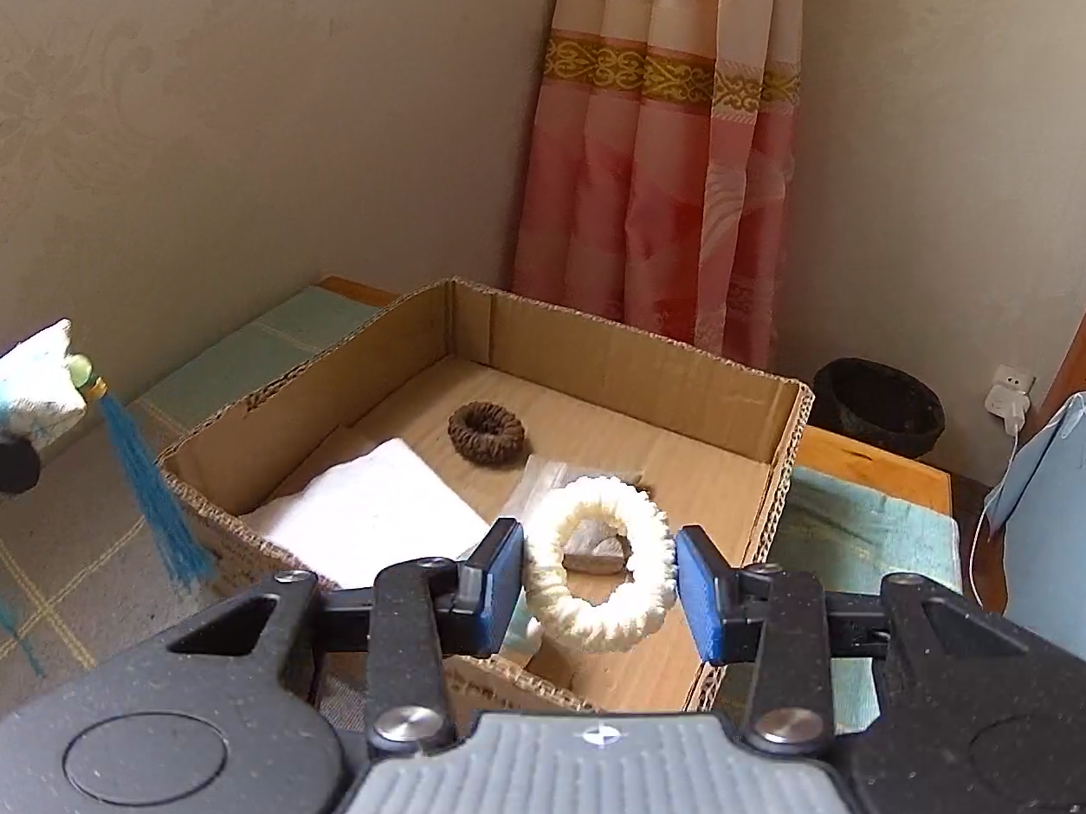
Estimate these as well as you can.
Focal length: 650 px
(1) Quick one: depth of the dark brown scrunchie at column 485, row 433 in mm? Tell me briefly.
Solution: The dark brown scrunchie at column 485, row 433 sits about 377 mm away.
(2) Estimate the dark brown scrunchie at column 485, row 433's real width, not how big it looks in the image. Report lengths in mm. Tell me briefly.
Solution: 44 mm, roughly.
(3) Report the depth value at the cream knitted scrunchie at column 634, row 612. Report lengths in mm. Tell me briefly.
Solution: Estimated at 128 mm.
